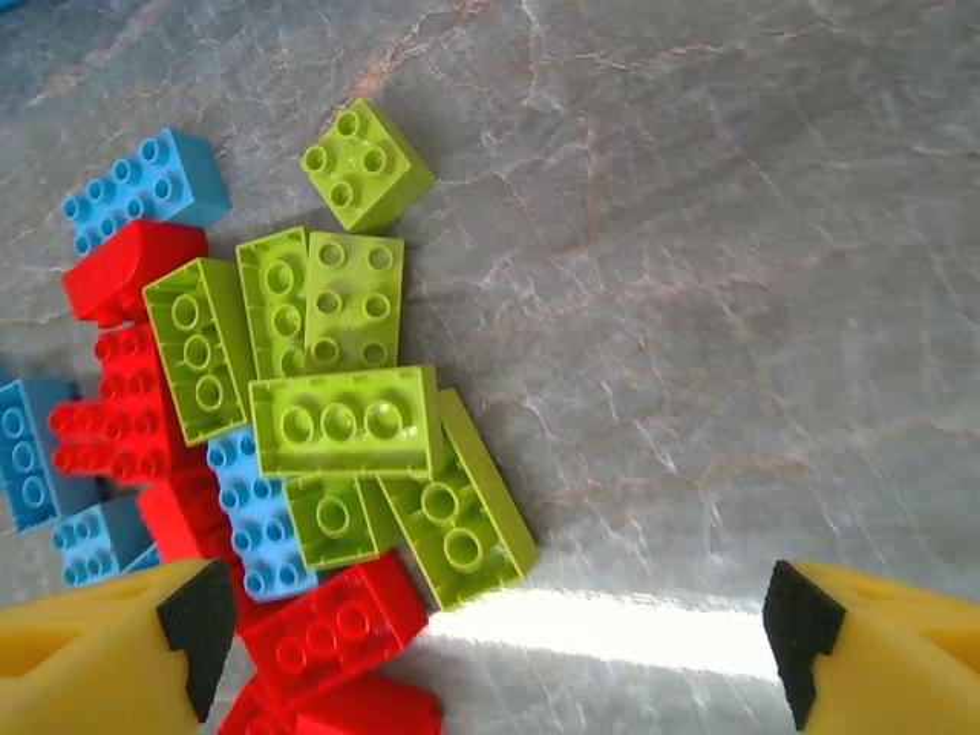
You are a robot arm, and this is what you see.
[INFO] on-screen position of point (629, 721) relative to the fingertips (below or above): below
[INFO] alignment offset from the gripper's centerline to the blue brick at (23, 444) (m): 0.208 to the left and 0.074 down
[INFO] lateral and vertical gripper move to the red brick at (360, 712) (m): 0.048 to the left and 0.128 down
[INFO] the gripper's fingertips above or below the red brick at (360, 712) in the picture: above
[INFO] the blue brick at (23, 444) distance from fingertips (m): 0.267
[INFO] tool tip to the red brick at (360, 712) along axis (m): 0.064
